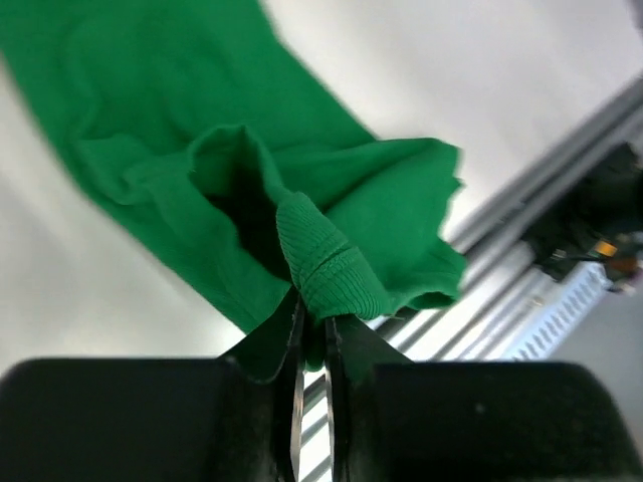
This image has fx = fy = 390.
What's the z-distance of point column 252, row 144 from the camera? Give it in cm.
about 25.2 cm

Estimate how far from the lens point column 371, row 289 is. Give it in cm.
about 12.8 cm

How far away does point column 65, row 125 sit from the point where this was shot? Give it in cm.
about 25.3 cm

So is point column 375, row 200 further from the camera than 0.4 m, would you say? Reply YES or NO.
NO

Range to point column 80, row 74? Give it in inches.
about 10.0 in

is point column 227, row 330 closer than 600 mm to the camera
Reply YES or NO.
YES

